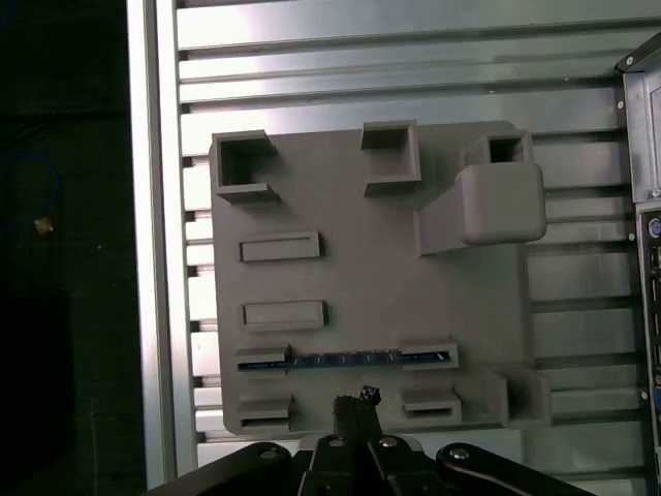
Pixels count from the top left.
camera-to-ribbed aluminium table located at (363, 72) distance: 29.7 centimeters.
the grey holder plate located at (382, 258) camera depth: 28.5 centimeters.
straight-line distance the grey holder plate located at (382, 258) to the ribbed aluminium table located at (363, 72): 13.6 centimeters.
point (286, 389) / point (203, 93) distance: 22.2 centimeters.
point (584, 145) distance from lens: 29.0 centimeters.
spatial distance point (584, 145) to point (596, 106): 2.9 centimeters.
